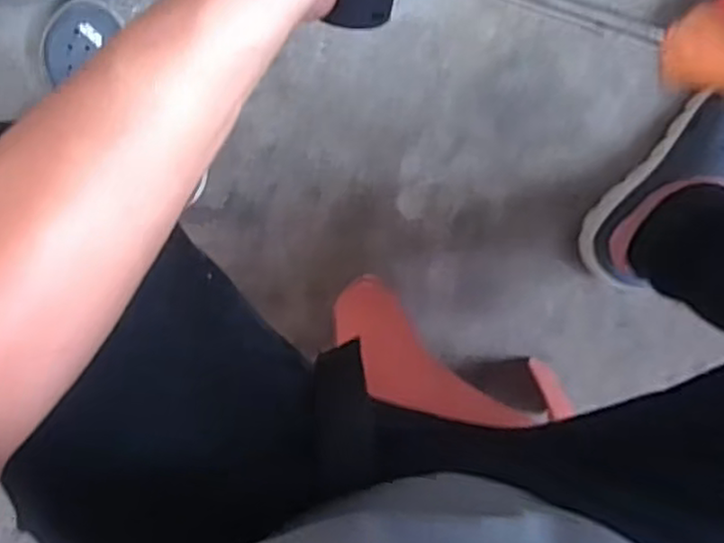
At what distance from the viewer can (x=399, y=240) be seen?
85.3 cm

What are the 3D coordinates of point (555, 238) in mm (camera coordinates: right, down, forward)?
(205, -47, 860)

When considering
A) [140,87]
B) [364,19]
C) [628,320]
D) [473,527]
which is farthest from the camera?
[628,320]

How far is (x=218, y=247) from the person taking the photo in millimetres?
834

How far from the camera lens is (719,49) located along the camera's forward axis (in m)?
0.203

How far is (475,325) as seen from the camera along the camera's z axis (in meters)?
0.884

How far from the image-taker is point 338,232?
0.851 metres

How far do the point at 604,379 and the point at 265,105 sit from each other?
492mm

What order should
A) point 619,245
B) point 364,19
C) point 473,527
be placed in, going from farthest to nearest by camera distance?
point 619,245, point 473,527, point 364,19

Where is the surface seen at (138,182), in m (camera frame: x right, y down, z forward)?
(-0.081, -0.032, 0.241)

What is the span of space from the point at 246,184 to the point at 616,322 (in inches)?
17.34

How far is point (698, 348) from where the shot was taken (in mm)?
893

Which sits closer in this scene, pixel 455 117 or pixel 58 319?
pixel 58 319

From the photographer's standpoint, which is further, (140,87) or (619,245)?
(619,245)

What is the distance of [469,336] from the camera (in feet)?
2.911

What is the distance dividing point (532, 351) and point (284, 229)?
31.2 cm

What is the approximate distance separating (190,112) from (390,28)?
59.6 centimetres

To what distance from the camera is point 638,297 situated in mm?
884

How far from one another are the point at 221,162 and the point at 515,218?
340 millimetres

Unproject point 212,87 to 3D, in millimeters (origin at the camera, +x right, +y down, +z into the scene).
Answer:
(-53, -65, 236)

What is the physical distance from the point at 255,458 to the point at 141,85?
26.1cm

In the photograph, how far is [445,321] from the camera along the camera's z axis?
0.880 m

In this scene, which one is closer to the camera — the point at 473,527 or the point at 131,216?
the point at 131,216
